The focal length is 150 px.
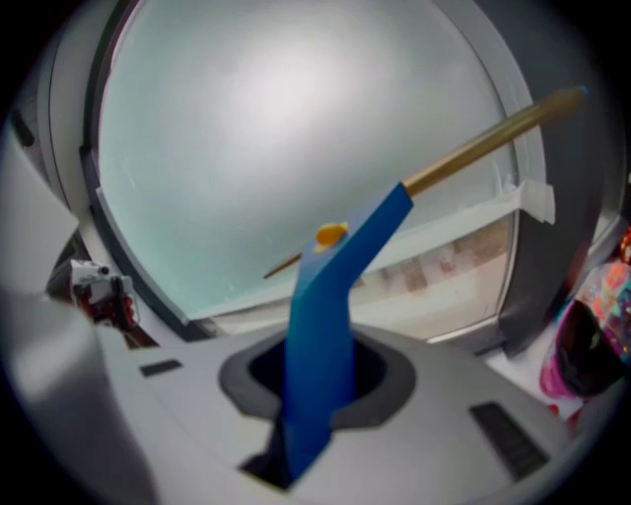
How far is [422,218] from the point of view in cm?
17.8

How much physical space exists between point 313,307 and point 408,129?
0.676 feet

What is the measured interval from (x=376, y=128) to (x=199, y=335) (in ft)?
4.781

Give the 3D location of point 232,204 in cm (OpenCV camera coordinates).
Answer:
(-15.0, -7.8, 23.8)

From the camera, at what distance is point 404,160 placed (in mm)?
148

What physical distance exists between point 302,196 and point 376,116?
13.9cm

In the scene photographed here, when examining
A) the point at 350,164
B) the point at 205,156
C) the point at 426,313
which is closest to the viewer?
the point at 350,164

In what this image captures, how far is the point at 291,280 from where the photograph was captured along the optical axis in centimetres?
30.0

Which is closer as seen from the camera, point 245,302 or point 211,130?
point 211,130

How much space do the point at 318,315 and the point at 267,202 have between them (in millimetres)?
201

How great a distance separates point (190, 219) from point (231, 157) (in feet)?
0.658

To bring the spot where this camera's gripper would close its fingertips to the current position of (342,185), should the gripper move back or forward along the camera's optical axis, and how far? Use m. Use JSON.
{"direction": "forward", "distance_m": 0.078}

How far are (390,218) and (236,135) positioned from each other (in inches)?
9.38

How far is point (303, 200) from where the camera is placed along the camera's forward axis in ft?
0.681

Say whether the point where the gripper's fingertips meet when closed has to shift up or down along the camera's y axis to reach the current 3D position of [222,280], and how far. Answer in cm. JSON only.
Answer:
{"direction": "down", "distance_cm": 4.0}

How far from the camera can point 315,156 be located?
17.1cm

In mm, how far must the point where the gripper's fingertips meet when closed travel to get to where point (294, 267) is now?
181

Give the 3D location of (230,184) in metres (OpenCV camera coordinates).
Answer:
(-0.145, -0.106, 0.218)

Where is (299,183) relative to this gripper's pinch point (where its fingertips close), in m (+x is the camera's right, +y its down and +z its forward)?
(-0.017, -0.142, 0.089)

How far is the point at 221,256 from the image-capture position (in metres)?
0.324

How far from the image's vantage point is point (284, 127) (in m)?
0.157

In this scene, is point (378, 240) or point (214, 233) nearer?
point (378, 240)

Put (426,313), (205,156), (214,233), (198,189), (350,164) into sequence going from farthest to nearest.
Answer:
(426,313), (214,233), (198,189), (205,156), (350,164)

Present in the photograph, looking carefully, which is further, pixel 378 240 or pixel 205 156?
pixel 205 156

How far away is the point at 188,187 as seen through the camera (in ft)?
0.780

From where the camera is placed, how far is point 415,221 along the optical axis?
0.598ft

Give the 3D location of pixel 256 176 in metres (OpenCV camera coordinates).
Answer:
(-0.089, -0.108, 0.201)
